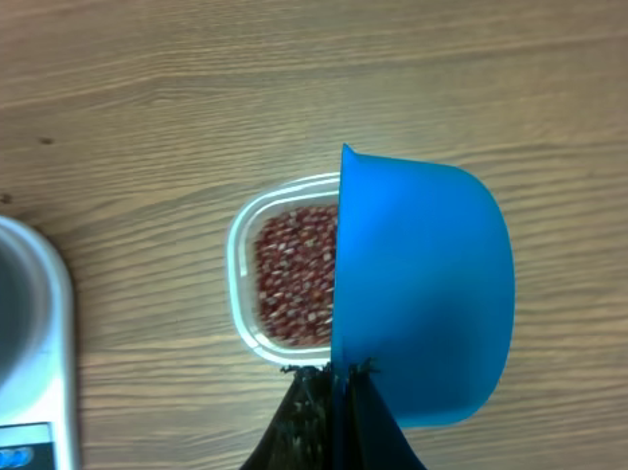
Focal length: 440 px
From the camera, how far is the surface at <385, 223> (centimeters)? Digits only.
10.2

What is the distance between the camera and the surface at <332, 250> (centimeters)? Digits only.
29.9

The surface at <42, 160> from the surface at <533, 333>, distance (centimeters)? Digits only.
42.2

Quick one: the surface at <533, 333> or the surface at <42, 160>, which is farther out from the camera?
surface at <42, 160>

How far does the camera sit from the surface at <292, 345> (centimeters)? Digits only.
28.4

